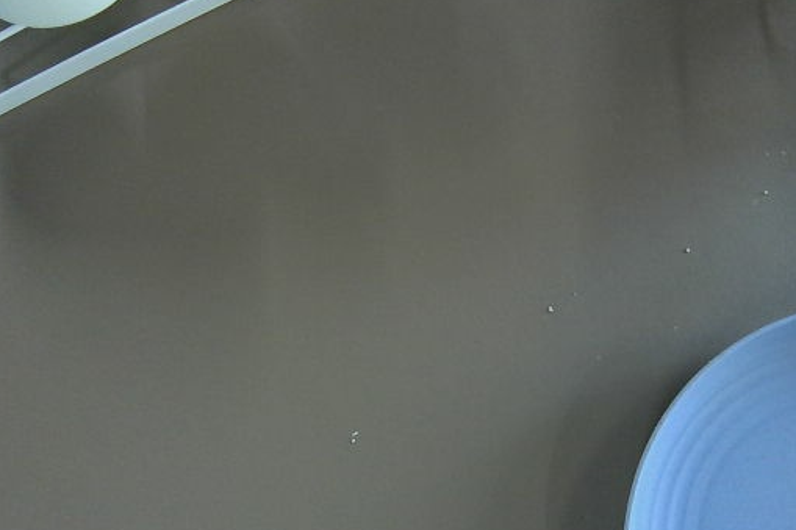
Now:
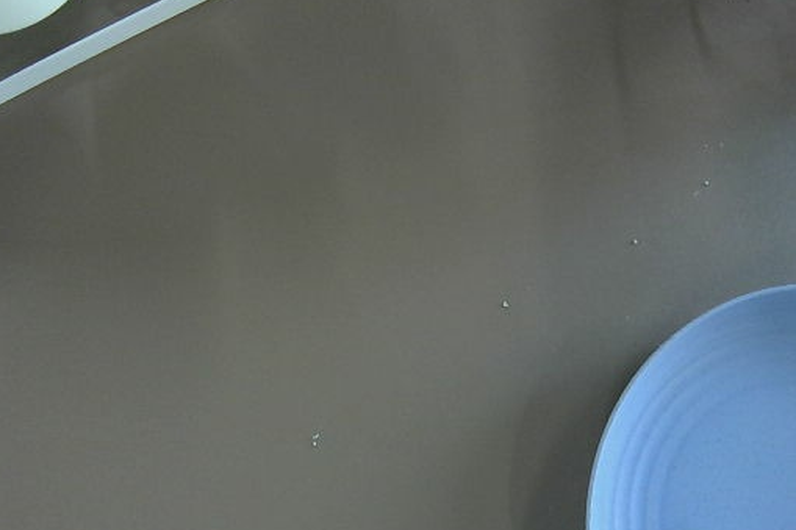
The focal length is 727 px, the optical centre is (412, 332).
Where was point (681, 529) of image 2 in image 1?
out of view
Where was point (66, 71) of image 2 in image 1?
[118, 56]
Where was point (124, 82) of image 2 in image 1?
[175, 69]
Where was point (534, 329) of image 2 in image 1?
[579, 336]
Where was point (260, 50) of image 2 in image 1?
[313, 40]
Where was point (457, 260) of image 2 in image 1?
[504, 262]
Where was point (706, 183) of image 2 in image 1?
[765, 192]
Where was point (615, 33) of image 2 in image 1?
[679, 32]
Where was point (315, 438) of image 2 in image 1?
[354, 437]
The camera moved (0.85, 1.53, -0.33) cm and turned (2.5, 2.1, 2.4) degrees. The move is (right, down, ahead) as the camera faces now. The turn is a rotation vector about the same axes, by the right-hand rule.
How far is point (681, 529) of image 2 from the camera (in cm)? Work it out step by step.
In image 1: out of view, so can't triangulate
Depth: about 34.9 cm
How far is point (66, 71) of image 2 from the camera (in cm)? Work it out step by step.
In image 1: (118, 56)
Lens distortion: small
Without the rotation = (118, 56) rotated by (-2.5, -2.1, -2.4) degrees = (81, 101)
Shift in y = 101 - 71 = 30 px
Pixels from centre = 101 - 332 = -231 px
Depth = (focal length * move down - pixels from centre * move ahead) / shift = (727 * 1.53 - (-231) * (-0.33)) / 30 = (1112.31 - 76.23) / 30 = 1036.08 / 30 = 34.5 cm
